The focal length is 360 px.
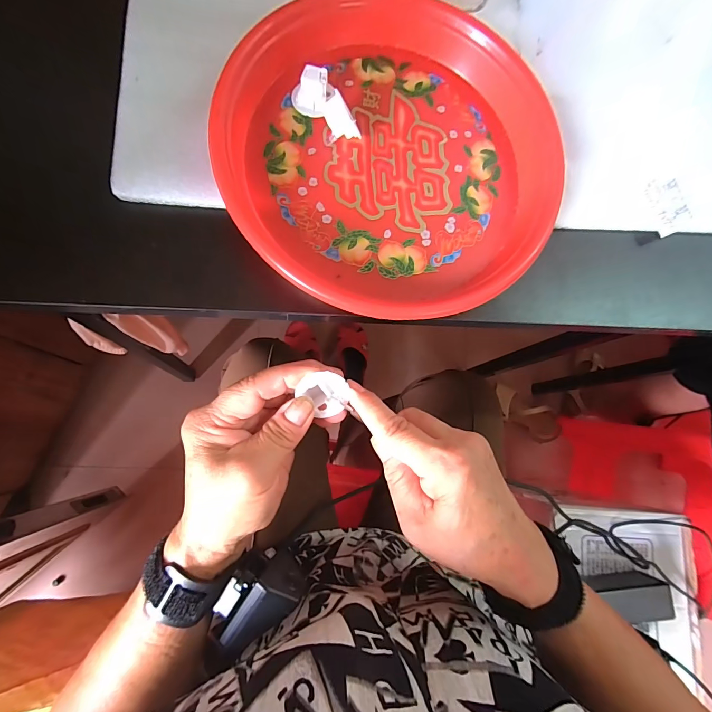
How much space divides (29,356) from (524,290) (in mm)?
852

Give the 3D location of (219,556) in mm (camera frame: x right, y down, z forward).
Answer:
(-81, 119, 204)

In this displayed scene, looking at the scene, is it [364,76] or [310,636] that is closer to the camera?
[310,636]

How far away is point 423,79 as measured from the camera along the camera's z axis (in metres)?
0.300

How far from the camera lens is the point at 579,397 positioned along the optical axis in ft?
3.453

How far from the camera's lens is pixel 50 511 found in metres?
0.555

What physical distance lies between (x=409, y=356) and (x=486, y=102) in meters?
1.027

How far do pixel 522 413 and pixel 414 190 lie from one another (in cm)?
89.2

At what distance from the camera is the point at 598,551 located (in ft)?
1.886

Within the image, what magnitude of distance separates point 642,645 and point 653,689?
0.024m

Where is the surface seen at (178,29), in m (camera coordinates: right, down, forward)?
(-0.129, -0.233, 0.268)

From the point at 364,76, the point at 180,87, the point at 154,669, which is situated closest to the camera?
the point at 154,669

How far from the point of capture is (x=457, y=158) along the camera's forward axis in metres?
0.292

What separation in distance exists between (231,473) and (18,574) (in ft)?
2.613

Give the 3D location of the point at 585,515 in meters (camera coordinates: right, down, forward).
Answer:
(0.347, 0.246, 0.564)

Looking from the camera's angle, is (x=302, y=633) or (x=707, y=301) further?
(x=707, y=301)

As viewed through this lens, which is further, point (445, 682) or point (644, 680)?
point (644, 680)

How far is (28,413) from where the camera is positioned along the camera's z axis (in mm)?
716

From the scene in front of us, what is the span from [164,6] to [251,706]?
1.431 feet

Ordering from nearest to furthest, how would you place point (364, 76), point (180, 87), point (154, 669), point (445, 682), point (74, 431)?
point (445, 682) → point (154, 669) → point (180, 87) → point (364, 76) → point (74, 431)

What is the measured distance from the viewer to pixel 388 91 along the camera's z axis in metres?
0.292

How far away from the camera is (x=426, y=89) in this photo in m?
0.299

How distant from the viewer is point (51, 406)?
76.4 cm
